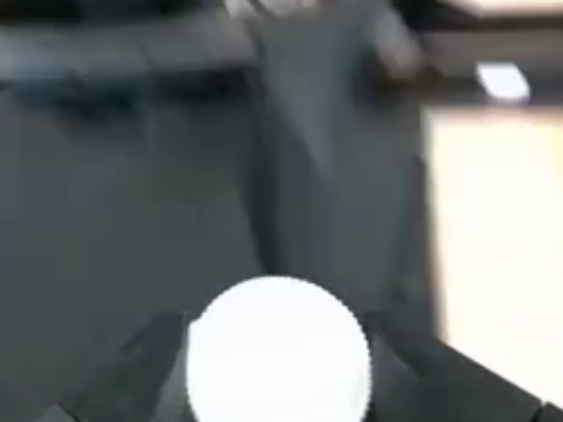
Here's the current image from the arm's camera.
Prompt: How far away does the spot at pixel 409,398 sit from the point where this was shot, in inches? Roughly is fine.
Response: 3 inches

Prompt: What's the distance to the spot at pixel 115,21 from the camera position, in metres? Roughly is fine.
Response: 0.18 metres

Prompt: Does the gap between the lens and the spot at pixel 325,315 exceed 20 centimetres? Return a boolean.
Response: false

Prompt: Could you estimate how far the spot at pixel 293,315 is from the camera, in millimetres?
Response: 100 millimetres

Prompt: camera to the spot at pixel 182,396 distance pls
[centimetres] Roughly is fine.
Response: 9 centimetres

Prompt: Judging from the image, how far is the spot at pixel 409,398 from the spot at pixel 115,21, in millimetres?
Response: 131 millimetres

